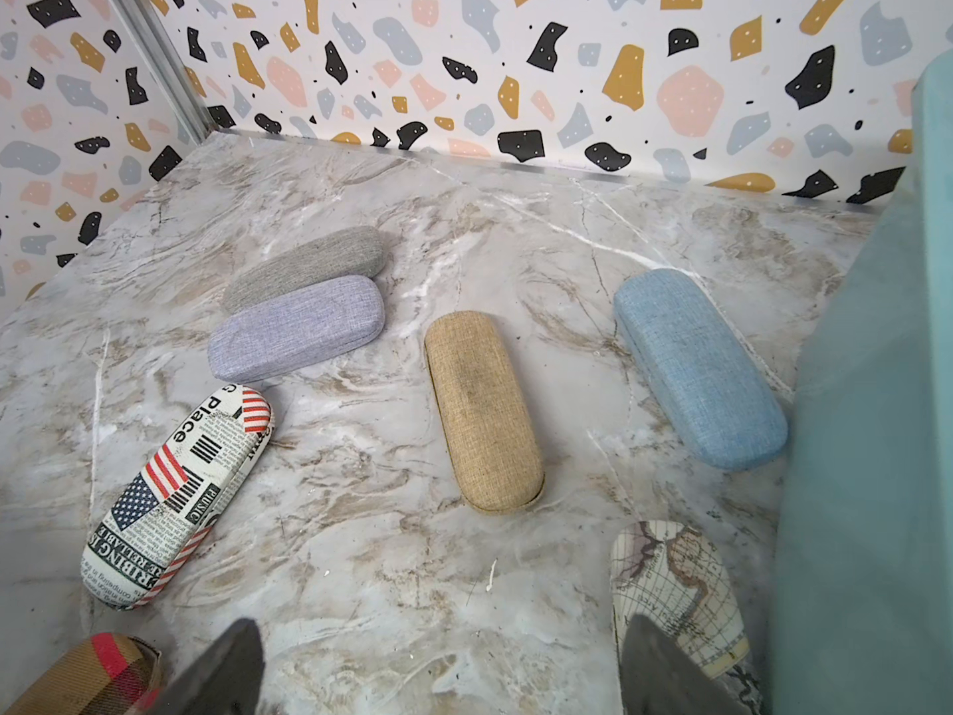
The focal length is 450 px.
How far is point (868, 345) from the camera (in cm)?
20.2
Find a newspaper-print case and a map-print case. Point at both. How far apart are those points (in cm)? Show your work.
Newspaper-print case: pixel (179, 494), depth ≈ 31.8 cm
Map-print case: pixel (676, 590), depth ≈ 22.8 cm
Difference across the image ≈ 30.8 cm
Depth difference = 31.8 - 22.8 = 9.0 cm
Distance = √(difference across the image² + depth difference²) = √(30.8² + 9.0²) = 32.1 cm
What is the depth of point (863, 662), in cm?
14.6
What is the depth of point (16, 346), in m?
0.485
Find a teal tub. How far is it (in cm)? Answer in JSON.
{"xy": [863, 508], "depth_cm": 16.8}
